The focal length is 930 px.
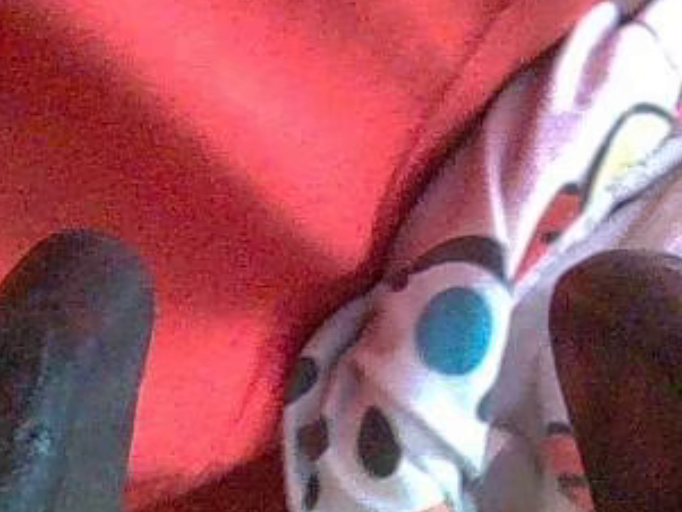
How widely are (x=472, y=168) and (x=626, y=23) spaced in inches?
3.11

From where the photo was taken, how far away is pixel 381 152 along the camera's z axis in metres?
0.241

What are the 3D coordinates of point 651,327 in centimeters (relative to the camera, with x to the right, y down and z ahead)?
(2.8, 0.6, 8.5)

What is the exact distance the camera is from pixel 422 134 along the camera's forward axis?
25.5 centimetres

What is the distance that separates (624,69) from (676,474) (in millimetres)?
254

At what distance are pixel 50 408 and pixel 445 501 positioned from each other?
23.3cm

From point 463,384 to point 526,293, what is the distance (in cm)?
4.3

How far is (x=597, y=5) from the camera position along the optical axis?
11.57 inches

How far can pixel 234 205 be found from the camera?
0.613 feet

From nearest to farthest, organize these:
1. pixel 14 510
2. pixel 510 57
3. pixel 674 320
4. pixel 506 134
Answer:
pixel 14 510, pixel 674 320, pixel 510 57, pixel 506 134

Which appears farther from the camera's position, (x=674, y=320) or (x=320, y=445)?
(x=320, y=445)

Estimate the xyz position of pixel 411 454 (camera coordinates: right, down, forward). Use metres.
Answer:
(0.020, 0.059, 0.275)

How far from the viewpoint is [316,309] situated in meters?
0.271

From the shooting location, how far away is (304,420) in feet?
0.897

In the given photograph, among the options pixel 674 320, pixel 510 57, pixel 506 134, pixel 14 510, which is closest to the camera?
pixel 14 510

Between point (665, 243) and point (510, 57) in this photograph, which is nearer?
point (510, 57)

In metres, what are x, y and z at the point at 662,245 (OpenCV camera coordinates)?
(0.102, -0.003, 0.297)

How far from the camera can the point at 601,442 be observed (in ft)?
0.315

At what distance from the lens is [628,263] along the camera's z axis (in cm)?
9.6

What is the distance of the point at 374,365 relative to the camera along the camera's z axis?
27.1 cm

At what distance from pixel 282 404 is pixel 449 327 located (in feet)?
0.184

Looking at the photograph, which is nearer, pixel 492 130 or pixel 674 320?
pixel 674 320

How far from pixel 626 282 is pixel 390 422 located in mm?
185
